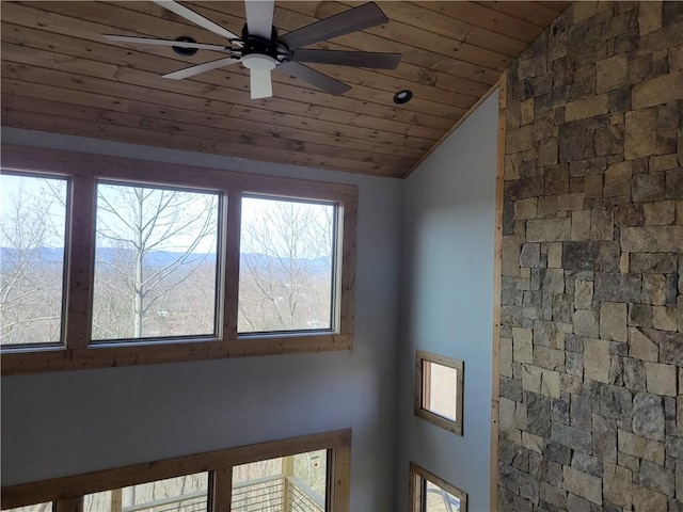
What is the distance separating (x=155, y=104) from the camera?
12.4 feet

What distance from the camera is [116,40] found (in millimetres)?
2229

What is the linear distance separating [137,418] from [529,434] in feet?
11.0

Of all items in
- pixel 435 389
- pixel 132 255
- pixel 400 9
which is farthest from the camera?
pixel 435 389

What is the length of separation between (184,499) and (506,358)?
3262 millimetres

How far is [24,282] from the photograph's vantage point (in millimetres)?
3803

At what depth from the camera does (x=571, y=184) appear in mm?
3617

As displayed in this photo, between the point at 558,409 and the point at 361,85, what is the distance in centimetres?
309

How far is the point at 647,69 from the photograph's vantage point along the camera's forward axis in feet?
10.5

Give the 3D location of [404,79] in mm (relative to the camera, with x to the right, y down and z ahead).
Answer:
(547, -1520, 4020)

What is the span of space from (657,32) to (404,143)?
229 cm

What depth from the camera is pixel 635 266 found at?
3199mm

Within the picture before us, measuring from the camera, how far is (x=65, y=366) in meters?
3.83

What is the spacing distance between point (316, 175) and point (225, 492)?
10.7 ft

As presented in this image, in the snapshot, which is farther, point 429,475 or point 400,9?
point 429,475

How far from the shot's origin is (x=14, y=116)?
3.60m

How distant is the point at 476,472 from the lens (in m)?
4.33

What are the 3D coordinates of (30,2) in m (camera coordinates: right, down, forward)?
(-1.92, -1.56, 2.88)

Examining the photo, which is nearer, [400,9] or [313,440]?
[400,9]

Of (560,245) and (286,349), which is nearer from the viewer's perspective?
(560,245)

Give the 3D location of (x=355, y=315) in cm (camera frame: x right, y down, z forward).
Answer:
(16, 66, 519)

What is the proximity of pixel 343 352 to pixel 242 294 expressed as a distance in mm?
1278

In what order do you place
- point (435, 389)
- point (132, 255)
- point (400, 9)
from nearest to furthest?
1. point (400, 9)
2. point (132, 255)
3. point (435, 389)
